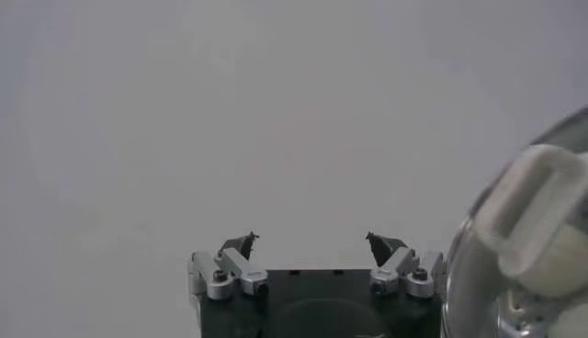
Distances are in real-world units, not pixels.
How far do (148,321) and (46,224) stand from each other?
0.23 m

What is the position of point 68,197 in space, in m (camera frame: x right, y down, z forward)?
(-0.377, 0.046, 0.497)

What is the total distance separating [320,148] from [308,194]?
8.2 centimetres

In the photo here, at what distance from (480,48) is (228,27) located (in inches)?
17.93

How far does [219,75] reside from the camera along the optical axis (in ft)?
1.73

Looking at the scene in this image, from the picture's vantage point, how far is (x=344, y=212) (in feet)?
1.71

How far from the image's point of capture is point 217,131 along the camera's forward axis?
1.711 ft

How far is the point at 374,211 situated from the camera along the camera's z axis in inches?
20.60

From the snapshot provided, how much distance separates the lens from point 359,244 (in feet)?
1.71

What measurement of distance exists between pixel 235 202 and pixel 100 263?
241mm

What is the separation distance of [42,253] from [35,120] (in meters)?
0.22

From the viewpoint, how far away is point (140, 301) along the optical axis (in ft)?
1.62

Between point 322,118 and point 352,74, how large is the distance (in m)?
0.10

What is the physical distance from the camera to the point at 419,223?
0.53 meters

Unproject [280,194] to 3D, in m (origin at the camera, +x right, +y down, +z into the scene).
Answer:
(-0.025, 0.041, 0.520)

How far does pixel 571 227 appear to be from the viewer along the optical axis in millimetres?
297

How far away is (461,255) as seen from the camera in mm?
364

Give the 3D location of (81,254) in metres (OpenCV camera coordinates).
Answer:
(-0.352, 0.139, 0.492)
